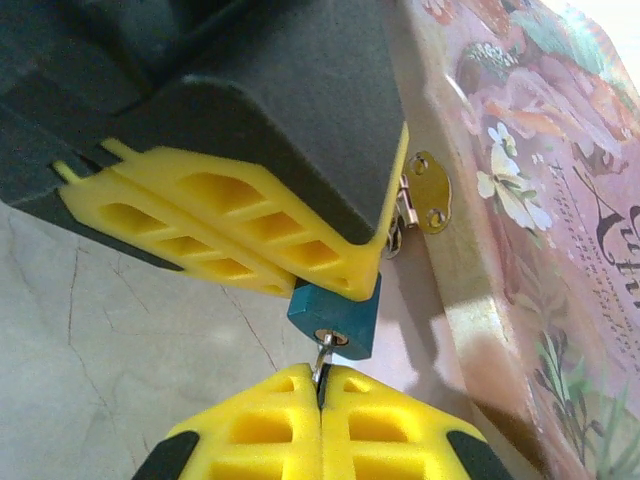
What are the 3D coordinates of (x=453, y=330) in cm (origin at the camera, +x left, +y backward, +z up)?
(-3.4, -9.7, -2.2)

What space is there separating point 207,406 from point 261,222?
0.09 meters

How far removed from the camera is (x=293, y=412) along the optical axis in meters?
0.07

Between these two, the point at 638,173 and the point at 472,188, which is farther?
the point at 638,173

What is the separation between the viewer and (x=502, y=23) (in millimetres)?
146

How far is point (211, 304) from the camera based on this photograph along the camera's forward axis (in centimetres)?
14.2

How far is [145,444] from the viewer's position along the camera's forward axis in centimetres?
11.7

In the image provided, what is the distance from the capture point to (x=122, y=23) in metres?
0.03

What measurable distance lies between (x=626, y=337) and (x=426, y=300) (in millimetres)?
60

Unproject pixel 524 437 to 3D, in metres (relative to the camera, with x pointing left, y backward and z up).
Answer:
(-0.044, -0.082, -0.041)

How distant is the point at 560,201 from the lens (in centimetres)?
12.2

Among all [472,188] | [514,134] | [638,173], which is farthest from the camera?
[638,173]

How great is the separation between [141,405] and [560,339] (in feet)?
0.39

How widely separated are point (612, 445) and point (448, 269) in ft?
0.18

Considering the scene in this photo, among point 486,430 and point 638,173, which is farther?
point 638,173

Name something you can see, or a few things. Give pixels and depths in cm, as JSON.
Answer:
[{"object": "padlock", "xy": [335, 318], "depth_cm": 8.2}, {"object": "key", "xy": [321, 359], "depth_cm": 8.9}]

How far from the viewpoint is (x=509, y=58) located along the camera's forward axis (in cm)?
13.8

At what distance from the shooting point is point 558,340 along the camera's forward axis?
0.310ft
